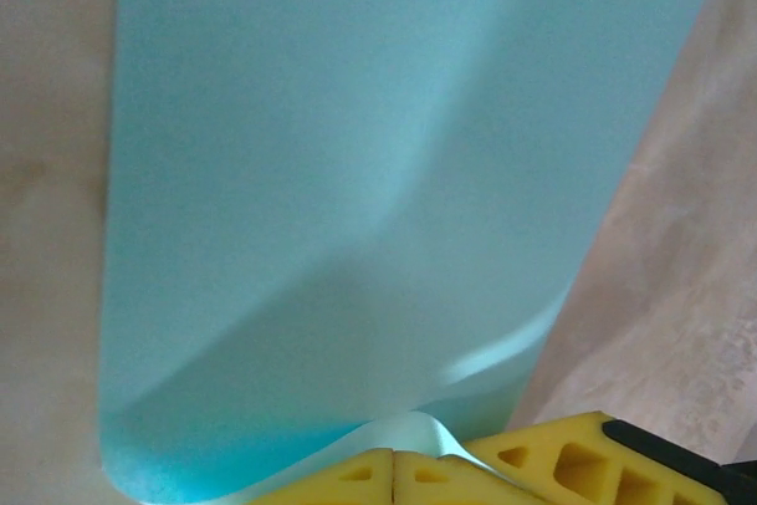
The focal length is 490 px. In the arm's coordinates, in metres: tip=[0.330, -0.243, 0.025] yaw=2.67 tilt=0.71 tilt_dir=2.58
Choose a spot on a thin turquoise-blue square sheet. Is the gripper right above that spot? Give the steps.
Thin turquoise-blue square sheet: at (363, 187)
Where the gripper would land: (369, 453)
Gap right in the picture ≈ 0.001 m
Gap up in the picture ≈ 0.055 m
Picture right, in the arm's axes = (cos(yaw), sin(yaw)) = (cos(2.67), sin(2.67)) = (-0.891, 0.454)
Picture up, in the arm's axes = (-sin(yaw), cos(yaw)) = (-0.454, -0.891)
Move = gap right · picture right + gap up · picture up = 0.001 · (-0.891, 0.454) + 0.055 · (-0.454, -0.891) = (-0.026, -0.049) m
New position = tip + move = (0.330, -0.243) + (-0.026, -0.049) = (0.304, -0.292) m
Length of the move = √((-0.026)² + (-0.049)²) = 0.055 m
Lined up (within 0.02 m)? 0.055 ≥ 0.02, so no
